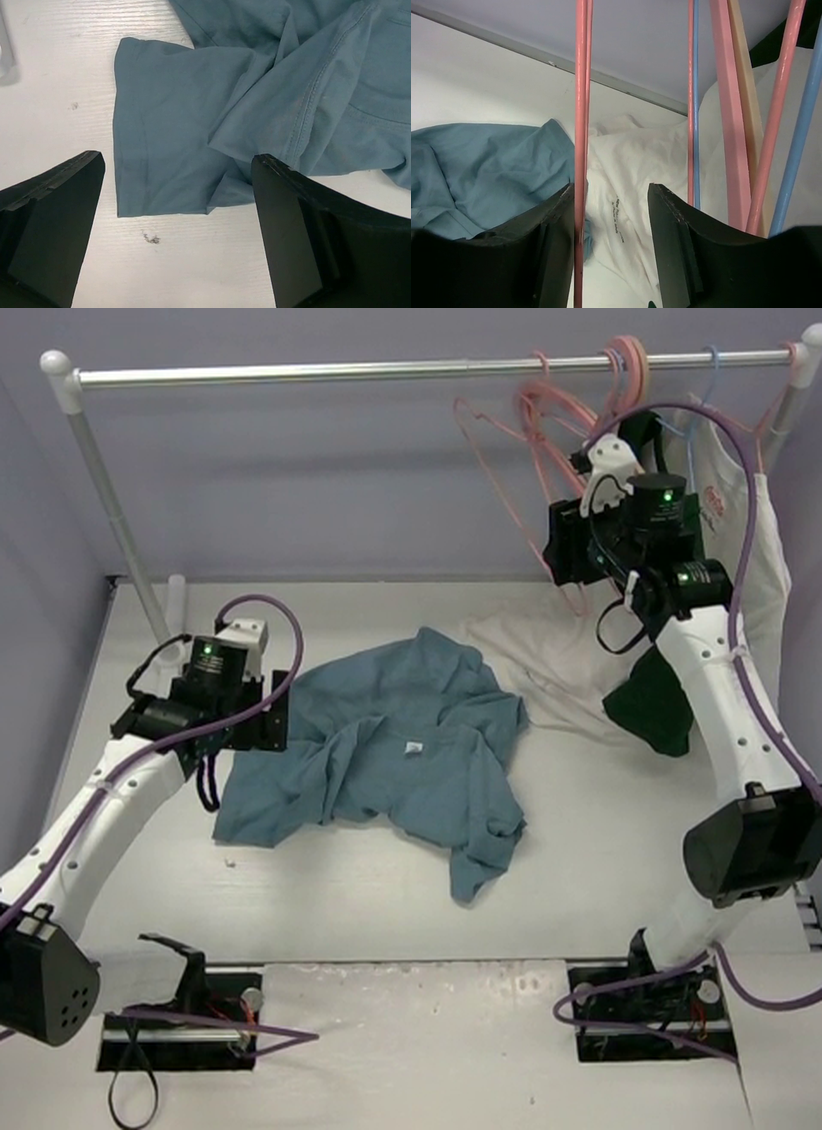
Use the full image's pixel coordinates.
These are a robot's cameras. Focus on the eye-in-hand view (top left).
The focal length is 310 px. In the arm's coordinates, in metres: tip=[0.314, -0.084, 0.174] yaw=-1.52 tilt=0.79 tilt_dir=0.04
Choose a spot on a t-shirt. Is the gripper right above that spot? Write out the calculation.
T-shirt: at (269, 71)
Going straight down, the gripper lands at: (180, 126)
Error right in the picture ≈ 0.075 m
Error up in the picture ≈ 0.050 m
Picture right, in the arm's axes = (cos(yaw), sin(yaw)) = (cos(-1.52), sin(-1.52)) = (0.051, -0.999)
Picture up, in the arm's axes = (-sin(yaw), cos(yaw)) = (0.999, 0.051)
Move = error right × picture right + error up × picture up = 0.075 × (0.051, -0.999) + 0.050 × (0.999, 0.051) = (0.054, -0.072) m
Goal = tip + move = (0.314, -0.084) + (0.054, -0.072) = (0.368, -0.156) m
Distance to move = √(0.054² + (-0.072)²) = 0.090 m
Lined up (within 0.02 m)? 0.090 ≥ 0.02, so no
